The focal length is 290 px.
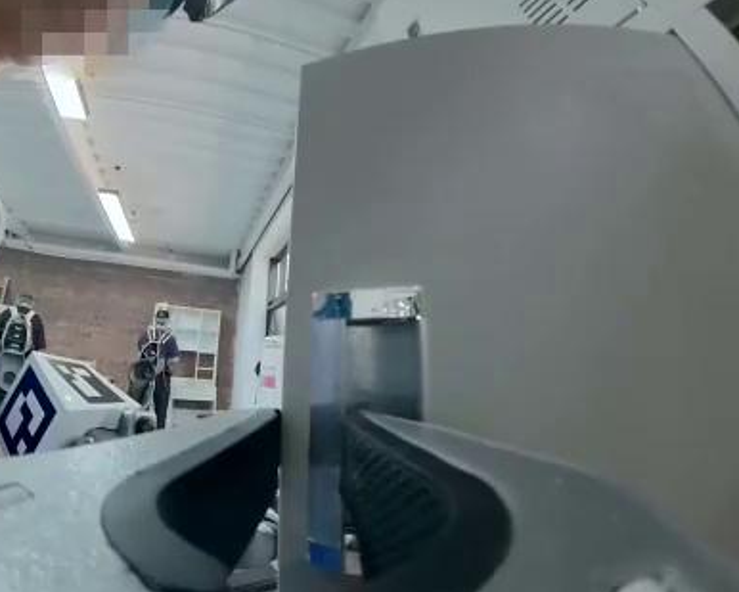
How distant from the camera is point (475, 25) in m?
0.246

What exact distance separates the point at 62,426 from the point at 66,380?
1.43 inches

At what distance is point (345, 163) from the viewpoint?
0.406 ft

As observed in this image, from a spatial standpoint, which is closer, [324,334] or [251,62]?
[324,334]

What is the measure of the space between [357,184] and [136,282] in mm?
4991

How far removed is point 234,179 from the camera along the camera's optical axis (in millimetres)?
2492

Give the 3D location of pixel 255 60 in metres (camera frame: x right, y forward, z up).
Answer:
(-0.648, 1.341, 1.452)

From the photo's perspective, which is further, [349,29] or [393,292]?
[349,29]

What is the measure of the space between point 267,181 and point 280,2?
172.8 cm

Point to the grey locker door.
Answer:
[559,311]

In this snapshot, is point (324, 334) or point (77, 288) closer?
point (324, 334)

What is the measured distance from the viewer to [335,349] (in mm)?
115

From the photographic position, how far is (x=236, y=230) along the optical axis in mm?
3551

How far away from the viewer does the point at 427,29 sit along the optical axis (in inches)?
12.35

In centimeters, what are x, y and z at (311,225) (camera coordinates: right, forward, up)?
(-2.5, 12.2, 3.1)

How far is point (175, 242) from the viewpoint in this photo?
3.650m

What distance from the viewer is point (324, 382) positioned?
11.3cm

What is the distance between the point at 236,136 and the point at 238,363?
3070 millimetres
